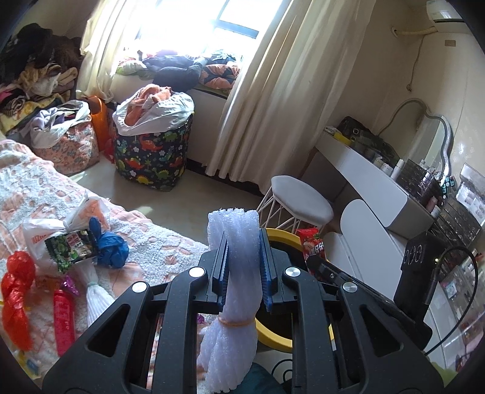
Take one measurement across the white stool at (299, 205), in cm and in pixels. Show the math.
Real size ~ 35.7 cm
Edge pixels: (262, 199), (333, 211)
Apparent size = sqrt((333 - 262)**2 + (211 - 199)**2) = 72 px
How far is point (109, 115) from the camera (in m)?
1.142
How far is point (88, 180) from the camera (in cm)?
92.1
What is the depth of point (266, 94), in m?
1.038
